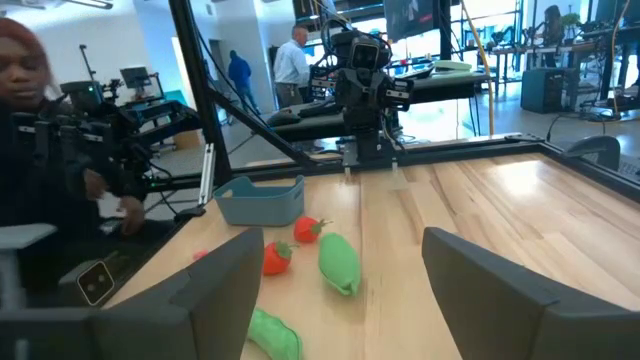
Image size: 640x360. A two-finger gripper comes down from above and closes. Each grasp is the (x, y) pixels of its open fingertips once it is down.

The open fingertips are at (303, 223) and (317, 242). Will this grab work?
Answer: No

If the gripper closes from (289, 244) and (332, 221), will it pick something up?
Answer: Yes

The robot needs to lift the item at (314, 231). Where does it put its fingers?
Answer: [[290, 236], [329, 226]]

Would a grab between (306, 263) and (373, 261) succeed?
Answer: Yes

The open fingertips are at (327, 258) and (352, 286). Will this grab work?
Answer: No

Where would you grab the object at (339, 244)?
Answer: [[312, 278], [367, 268]]

